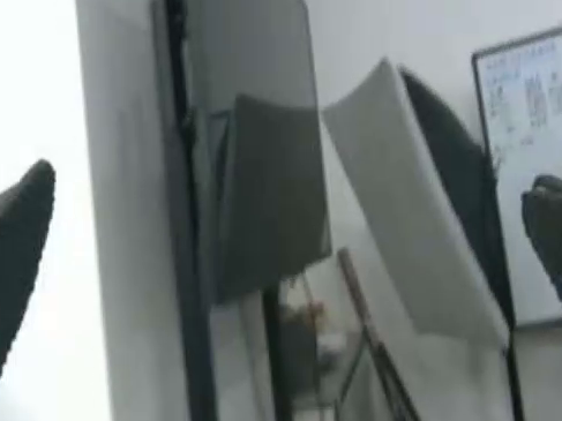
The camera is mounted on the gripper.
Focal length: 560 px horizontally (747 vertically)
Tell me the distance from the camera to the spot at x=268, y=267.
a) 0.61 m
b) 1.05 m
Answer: b
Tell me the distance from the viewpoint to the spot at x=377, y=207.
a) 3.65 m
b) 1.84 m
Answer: b
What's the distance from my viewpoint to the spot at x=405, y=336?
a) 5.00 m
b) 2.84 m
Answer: b
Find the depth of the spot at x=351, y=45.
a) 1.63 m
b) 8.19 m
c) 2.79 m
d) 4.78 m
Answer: c
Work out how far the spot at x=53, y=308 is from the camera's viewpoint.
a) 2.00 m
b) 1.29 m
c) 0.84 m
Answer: c
